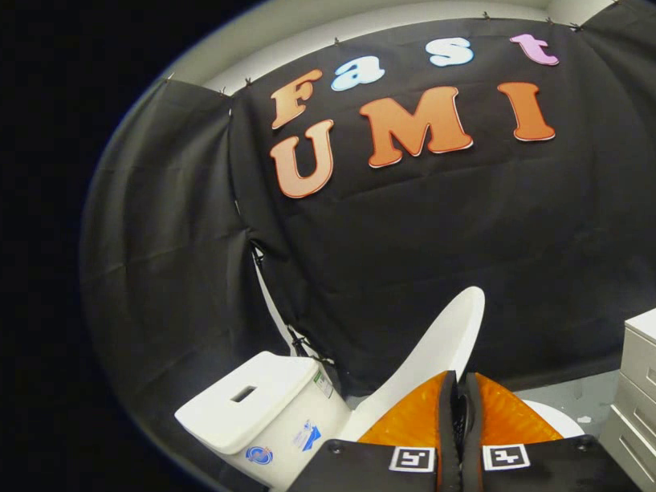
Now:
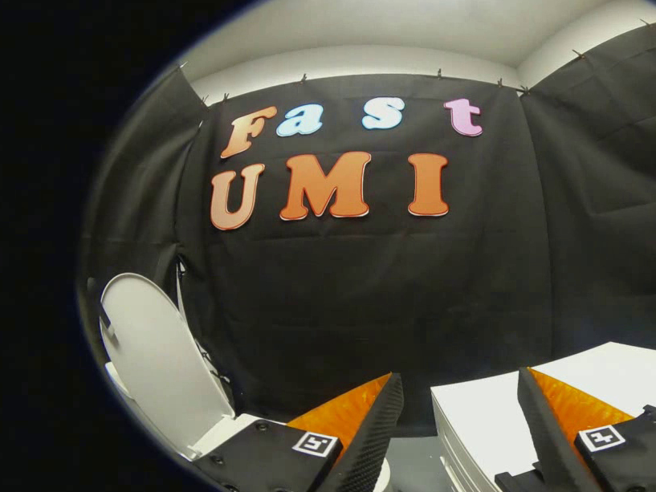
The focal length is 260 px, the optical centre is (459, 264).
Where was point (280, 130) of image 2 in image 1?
[336, 86]
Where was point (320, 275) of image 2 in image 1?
[433, 219]
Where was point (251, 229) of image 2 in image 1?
[337, 187]
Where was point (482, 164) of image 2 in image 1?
[573, 90]
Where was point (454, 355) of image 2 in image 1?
[585, 289]
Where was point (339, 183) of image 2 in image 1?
[430, 119]
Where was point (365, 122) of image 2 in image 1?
[435, 61]
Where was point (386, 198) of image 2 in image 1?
[487, 128]
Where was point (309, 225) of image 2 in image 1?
[406, 167]
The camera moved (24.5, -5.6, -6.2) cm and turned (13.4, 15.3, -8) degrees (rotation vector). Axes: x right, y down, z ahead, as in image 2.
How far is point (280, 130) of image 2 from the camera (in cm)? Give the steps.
Same point in image 1: (336, 86)
Lens distortion: too large to triangulate
Depth ≈ 89.3 cm
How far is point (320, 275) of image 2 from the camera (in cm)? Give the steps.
Same point in image 1: (433, 219)
Lens distortion: too large to triangulate
Depth ≈ 97.6 cm
